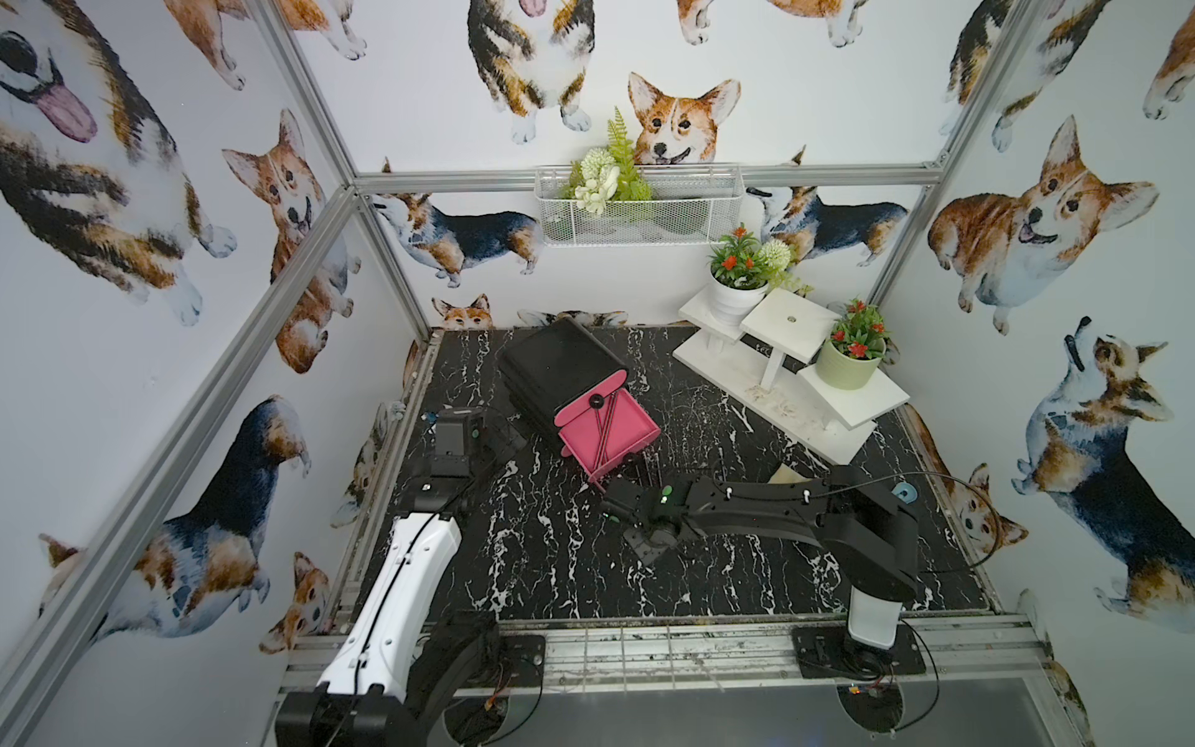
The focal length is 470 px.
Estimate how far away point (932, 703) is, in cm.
71.3
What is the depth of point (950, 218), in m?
0.962
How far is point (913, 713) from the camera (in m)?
0.714
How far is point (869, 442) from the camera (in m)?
1.018
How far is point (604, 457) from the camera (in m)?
0.913
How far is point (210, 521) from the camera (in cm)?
61.5
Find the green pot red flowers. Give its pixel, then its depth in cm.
(850, 357), 83.5 cm
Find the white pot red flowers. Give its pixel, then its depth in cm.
(742, 269), 92.1 cm
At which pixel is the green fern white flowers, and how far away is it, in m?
(599, 177), 0.810 m
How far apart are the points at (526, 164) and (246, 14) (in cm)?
45.2
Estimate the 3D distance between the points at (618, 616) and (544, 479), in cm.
30.3
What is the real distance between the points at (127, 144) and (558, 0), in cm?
60.2
